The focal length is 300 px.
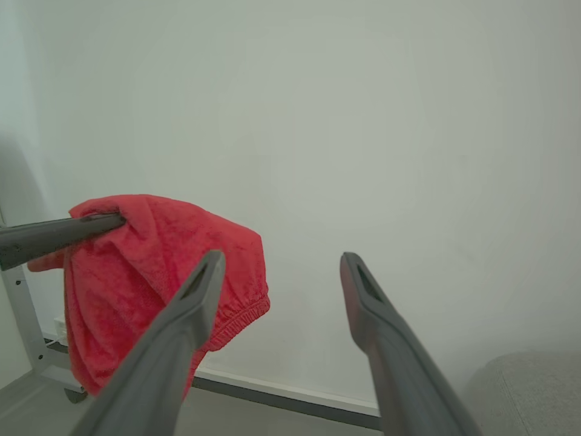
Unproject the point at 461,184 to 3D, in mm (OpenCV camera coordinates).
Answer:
(279, -55, 490)

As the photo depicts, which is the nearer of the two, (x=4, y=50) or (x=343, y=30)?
(x=343, y=30)

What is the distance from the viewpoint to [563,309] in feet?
1.563

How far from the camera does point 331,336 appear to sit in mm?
623

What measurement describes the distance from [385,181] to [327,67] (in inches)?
8.57

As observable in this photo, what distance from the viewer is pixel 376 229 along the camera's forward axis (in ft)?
1.796

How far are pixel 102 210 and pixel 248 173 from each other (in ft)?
1.300

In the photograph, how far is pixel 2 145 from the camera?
83.3cm

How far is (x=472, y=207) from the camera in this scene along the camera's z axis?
0.492 metres

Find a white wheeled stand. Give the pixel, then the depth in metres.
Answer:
[30,315], 0.711 metres

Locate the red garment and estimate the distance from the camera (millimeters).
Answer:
[142,261], 205 millimeters

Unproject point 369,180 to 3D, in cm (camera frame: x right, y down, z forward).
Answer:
(13.9, -6.7, 53.5)

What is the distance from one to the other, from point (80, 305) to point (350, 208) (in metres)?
0.448

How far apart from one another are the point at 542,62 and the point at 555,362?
1.355ft

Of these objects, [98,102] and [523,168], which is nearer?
[523,168]

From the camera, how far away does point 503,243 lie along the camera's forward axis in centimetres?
48.7

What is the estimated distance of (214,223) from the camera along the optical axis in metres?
0.237

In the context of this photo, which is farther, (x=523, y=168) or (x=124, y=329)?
(x=523, y=168)

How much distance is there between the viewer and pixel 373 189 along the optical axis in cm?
53.5
